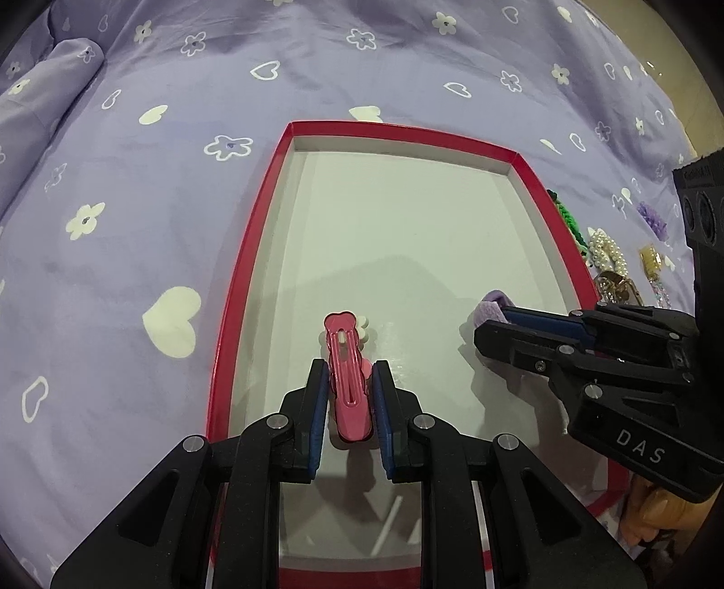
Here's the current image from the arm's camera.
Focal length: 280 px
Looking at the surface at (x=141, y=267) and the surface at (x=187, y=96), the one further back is the surface at (x=187, y=96).
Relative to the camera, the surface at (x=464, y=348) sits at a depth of 14 cm.
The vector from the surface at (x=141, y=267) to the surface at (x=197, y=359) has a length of 7 cm.
